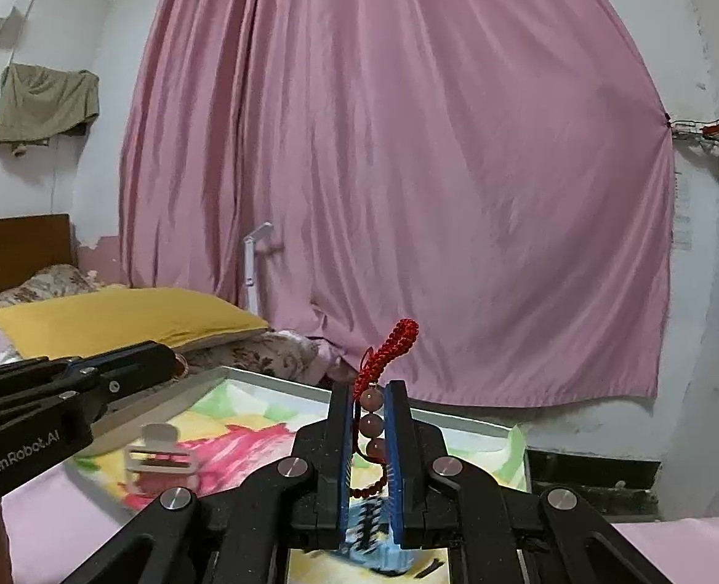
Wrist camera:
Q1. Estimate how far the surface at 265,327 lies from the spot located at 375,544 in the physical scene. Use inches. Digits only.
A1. 32.7

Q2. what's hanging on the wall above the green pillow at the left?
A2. The pillow is yellow, not green, and a greyish-green cloth hangs on the wall above it.

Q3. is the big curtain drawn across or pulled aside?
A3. The curtain is drawn across.

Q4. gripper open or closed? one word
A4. Closed

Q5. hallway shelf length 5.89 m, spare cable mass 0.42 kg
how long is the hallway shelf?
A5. 5.89 m

